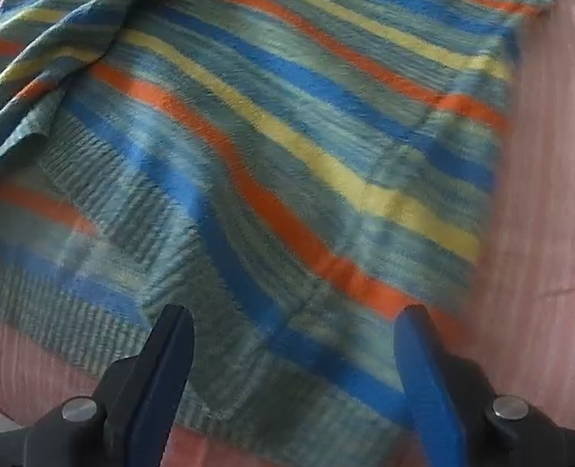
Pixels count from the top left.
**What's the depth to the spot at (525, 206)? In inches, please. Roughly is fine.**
approx. 6 in

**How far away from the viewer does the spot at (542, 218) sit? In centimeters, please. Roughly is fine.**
approx. 16 cm

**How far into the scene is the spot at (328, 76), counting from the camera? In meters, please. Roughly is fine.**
approx. 0.19 m

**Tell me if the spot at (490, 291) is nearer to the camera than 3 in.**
no

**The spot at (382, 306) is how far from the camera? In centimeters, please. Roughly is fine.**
approx. 15 cm

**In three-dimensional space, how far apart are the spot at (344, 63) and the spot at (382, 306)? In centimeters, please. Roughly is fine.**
approx. 10 cm

